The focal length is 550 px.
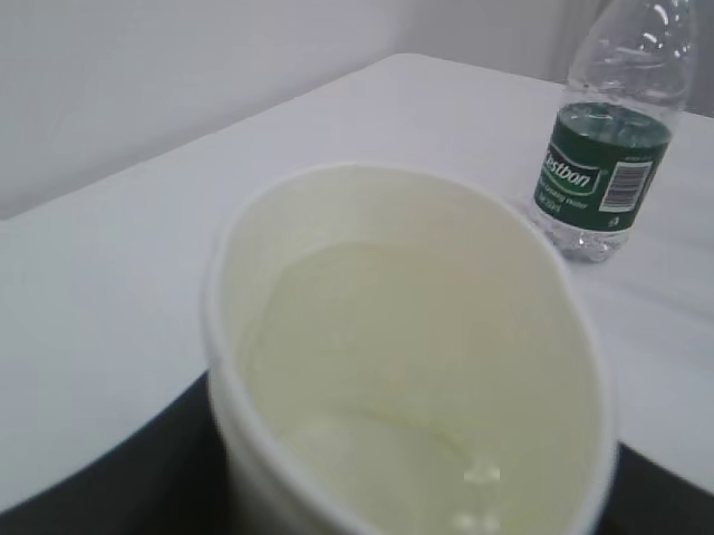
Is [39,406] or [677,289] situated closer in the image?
[39,406]

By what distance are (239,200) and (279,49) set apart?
0.668ft

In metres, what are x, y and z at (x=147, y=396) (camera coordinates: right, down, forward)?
(-0.087, 0.061, 0.231)

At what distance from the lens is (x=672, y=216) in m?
0.385

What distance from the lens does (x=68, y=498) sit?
68 mm

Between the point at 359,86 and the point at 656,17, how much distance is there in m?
0.352

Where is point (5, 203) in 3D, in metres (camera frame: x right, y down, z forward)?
(-0.222, -0.029, 0.350)

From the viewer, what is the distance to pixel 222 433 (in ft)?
0.299

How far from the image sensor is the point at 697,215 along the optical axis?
0.388 metres

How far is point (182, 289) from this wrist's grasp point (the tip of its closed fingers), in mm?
193

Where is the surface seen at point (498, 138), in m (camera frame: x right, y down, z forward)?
(0.123, -0.097, 0.481)

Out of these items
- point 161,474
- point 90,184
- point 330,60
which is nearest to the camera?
point 161,474

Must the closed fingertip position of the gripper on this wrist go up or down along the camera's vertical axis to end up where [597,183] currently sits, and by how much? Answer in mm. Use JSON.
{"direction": "up", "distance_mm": 67}

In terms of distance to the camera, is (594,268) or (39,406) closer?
(39,406)

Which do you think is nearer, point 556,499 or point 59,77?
point 556,499

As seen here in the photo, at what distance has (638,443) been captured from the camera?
0.223 metres

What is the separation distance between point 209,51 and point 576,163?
11.64 inches

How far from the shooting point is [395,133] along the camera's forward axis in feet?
1.570

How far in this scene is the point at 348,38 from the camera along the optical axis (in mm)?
593

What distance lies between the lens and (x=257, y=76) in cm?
49.6

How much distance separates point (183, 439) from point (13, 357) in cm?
20.6

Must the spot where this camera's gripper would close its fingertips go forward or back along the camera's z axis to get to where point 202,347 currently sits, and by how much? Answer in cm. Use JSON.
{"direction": "forward", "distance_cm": 13.4}

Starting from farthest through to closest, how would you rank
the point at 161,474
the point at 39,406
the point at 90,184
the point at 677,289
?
the point at 90,184, the point at 677,289, the point at 39,406, the point at 161,474

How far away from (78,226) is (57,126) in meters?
0.075

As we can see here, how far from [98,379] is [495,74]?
0.551 metres

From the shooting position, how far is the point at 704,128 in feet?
1.747

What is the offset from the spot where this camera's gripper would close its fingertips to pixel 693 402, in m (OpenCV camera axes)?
(0.145, 0.035, 0.121)
